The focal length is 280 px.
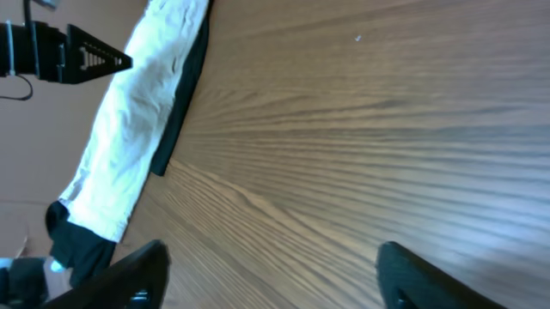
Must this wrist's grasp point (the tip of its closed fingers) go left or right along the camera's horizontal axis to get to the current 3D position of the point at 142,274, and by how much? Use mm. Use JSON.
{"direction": "left", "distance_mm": 36}

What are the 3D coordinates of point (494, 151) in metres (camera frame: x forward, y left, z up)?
(0.178, -0.143, 0.001)

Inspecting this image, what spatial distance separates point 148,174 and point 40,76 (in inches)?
8.98

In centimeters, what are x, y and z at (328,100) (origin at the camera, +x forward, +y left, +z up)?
(28.0, -5.6, 5.3)

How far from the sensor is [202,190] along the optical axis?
0.378 m

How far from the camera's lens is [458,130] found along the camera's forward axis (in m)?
0.196

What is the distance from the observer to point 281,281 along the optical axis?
255 millimetres

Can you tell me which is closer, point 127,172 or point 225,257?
point 225,257

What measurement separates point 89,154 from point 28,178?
40.2 centimetres

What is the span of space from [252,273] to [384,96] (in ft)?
0.692

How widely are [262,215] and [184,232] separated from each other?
0.144 metres

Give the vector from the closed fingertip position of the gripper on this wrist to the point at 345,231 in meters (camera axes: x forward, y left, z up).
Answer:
(0.134, -0.061, -0.029)

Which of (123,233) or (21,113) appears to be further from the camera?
(21,113)

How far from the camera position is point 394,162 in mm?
218

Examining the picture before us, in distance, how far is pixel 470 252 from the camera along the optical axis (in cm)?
17.2

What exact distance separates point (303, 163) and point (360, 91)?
8.7 centimetres

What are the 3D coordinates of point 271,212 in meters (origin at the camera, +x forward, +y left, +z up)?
(0.287, 0.001, -0.061)

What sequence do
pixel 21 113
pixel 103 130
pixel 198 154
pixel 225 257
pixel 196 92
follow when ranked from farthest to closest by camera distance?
1. pixel 21 113
2. pixel 103 130
3. pixel 196 92
4. pixel 198 154
5. pixel 225 257

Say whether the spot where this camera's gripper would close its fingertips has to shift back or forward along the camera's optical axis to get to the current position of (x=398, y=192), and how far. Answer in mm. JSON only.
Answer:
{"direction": "forward", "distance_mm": 116}

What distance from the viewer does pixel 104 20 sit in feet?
2.587

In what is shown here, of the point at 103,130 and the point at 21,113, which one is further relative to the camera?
the point at 21,113

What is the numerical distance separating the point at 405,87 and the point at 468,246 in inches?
5.02

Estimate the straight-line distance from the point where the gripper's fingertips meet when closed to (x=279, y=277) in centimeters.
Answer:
18.2

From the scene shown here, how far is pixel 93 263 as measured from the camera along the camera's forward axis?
1.661ft

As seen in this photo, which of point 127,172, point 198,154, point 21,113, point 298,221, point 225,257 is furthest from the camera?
point 21,113

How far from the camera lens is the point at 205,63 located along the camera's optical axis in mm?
478

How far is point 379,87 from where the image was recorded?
24.6 cm
